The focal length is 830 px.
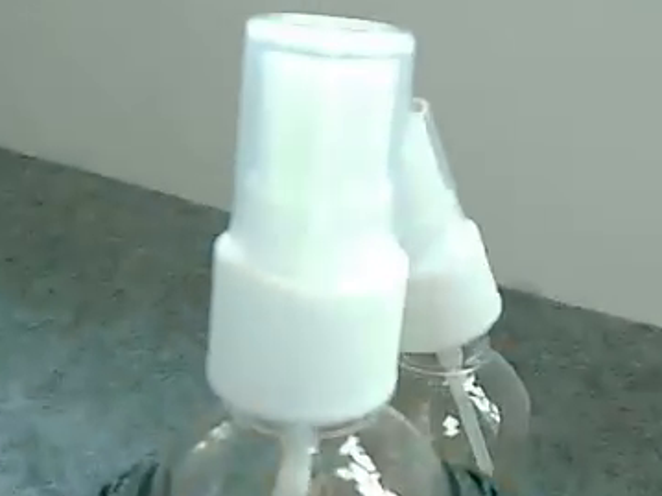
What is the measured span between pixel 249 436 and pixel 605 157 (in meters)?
0.26

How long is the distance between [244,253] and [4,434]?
0.743 feet

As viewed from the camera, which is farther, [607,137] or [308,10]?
[308,10]

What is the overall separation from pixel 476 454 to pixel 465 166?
212mm

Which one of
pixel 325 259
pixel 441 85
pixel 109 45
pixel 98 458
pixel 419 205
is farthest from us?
pixel 109 45

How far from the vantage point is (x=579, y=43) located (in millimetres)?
313

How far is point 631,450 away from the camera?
0.903 ft

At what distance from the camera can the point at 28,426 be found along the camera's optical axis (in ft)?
0.93

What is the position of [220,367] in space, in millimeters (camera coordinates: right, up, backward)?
(-13, -14, -95)

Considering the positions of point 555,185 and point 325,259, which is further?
point 555,185

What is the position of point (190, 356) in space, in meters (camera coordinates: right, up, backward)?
(-0.055, -0.042, -0.320)

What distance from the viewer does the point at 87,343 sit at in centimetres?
32.8

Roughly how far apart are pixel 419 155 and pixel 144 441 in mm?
180

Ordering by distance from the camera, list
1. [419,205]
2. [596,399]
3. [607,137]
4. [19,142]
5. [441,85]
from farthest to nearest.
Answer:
[19,142], [441,85], [607,137], [596,399], [419,205]

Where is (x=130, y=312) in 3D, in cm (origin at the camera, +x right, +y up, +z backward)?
(-8.5, -2.7, -34.8)

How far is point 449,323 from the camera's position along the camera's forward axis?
0.477 ft

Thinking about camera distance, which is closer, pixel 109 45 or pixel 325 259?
pixel 325 259

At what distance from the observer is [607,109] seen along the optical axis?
0.32 meters

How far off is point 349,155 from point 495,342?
25.7 centimetres

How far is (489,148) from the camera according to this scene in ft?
1.14

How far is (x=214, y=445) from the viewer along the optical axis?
0.10 m

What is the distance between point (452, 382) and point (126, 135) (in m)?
0.33

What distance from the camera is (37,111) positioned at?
47.5cm
